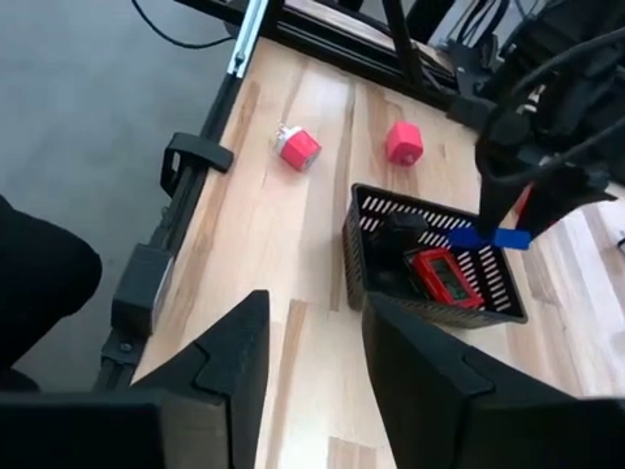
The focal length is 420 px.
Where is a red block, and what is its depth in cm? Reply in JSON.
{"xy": [402, 145], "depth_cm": 48.3}
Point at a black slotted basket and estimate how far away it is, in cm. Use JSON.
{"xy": [487, 274], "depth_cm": 39.5}
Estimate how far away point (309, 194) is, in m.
0.428
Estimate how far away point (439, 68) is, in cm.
65.6
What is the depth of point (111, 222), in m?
1.312
